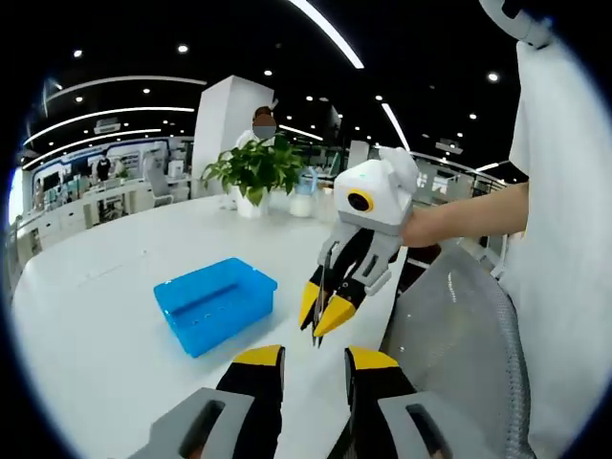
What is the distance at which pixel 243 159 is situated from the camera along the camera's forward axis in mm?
633

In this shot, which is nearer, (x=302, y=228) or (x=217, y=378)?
(x=217, y=378)

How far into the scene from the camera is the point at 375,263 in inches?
7.84

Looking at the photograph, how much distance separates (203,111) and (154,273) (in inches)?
139.48

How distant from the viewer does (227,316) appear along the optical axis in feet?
0.745

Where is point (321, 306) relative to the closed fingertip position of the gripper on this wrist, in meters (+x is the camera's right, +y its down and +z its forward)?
(0.001, -0.001, 0.082)

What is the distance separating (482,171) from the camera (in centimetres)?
384.2

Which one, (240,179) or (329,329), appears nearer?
(329,329)

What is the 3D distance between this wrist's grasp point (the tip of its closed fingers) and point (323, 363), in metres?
0.147

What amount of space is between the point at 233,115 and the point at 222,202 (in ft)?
7.653

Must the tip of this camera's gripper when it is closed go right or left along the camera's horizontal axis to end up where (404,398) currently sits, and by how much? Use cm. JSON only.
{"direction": "right", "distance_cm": 2.8}

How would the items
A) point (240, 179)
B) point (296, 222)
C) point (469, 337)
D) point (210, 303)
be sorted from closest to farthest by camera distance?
point (469, 337) → point (210, 303) → point (240, 179) → point (296, 222)

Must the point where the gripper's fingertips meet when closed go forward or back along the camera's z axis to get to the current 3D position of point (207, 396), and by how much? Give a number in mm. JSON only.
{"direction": "back", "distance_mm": 66}

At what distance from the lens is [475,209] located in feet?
0.693

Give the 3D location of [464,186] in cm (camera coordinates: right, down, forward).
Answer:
(404.6, -171.6, 427.1)

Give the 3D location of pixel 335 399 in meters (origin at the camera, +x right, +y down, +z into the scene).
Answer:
(0.021, 0.171, 0.183)

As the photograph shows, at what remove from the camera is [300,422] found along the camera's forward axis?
5.98 inches

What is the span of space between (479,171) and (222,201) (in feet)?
19.609

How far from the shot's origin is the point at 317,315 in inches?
7.64

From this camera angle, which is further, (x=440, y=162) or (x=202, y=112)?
(x=440, y=162)

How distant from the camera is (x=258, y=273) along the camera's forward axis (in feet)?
1.050

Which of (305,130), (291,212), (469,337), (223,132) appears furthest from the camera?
(305,130)

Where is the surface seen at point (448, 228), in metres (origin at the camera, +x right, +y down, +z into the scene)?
(0.176, -0.028, 0.227)

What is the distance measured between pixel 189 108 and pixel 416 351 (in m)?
5.461

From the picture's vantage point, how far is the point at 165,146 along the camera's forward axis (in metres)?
3.186

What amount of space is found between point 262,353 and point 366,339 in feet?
0.745
